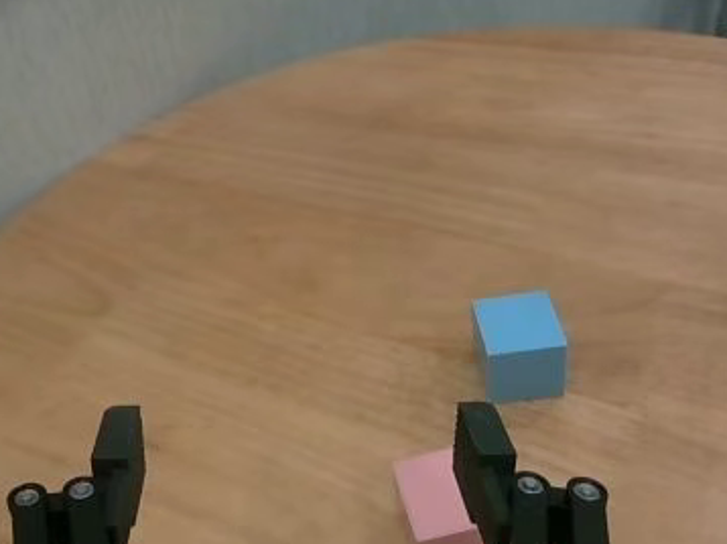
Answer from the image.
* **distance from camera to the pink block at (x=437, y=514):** 26 centimetres
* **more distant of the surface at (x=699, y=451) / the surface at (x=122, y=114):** the surface at (x=122, y=114)
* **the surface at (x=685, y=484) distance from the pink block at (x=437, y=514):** 9 centimetres
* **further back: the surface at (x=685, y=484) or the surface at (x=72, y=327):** the surface at (x=72, y=327)
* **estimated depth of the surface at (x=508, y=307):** 33 centimetres
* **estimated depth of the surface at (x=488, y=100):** 49 centimetres
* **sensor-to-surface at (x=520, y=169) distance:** 44 centimetres
